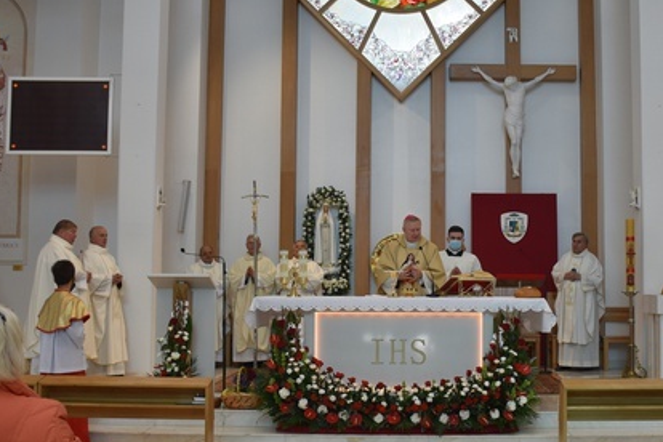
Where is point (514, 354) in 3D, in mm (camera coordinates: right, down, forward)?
(1415, 1033, 7222)

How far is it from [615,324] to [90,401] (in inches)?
284

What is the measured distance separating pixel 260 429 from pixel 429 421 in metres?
1.35

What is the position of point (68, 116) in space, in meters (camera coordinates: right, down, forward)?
(-2.76, -1.11, 10.22)

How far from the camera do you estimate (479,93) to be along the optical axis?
1188cm

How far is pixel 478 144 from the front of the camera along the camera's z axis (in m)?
11.9

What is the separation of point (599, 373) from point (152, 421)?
5.40 metres

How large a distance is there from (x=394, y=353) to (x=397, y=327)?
0.20 metres

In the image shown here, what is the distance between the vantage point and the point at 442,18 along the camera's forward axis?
39.1ft

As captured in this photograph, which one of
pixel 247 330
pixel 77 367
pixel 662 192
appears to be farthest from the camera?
pixel 247 330

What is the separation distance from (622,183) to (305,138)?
3.96 metres

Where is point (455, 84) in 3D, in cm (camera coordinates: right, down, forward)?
(158, -174, 1192)

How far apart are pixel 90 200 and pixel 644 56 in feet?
21.5

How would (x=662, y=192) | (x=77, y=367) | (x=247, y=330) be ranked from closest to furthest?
(x=77, y=367) → (x=662, y=192) → (x=247, y=330)

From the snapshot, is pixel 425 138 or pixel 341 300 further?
pixel 425 138

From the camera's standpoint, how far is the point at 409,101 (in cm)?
1199

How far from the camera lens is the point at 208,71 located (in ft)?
39.5

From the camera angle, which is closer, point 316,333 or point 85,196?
point 316,333

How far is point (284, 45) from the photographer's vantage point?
1200 centimetres

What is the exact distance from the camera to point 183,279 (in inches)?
326

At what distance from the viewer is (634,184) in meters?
9.63

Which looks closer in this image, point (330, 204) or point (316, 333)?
point (316, 333)

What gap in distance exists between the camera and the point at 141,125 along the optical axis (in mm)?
9930
